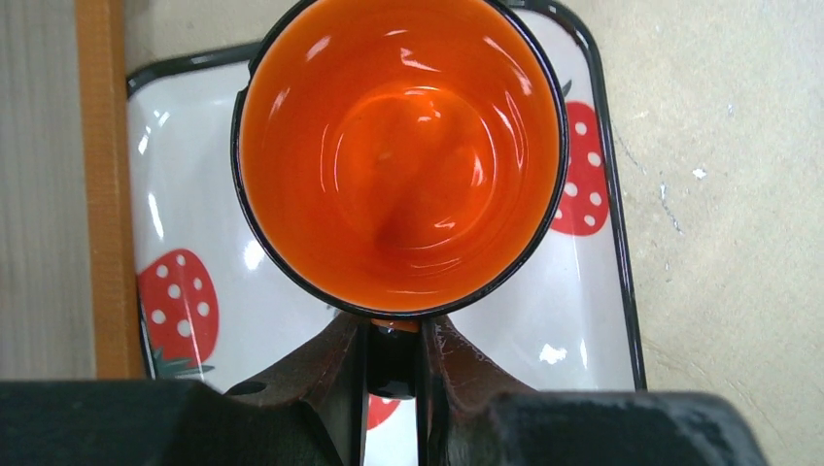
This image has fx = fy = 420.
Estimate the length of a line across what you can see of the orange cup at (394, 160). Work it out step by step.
Physical span: about 8.5 cm
Edge pixels: (232, 160), (566, 160)
Span in the image = 566 - 232 = 334 px
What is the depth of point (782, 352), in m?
0.23
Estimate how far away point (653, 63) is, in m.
0.22
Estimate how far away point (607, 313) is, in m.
0.23
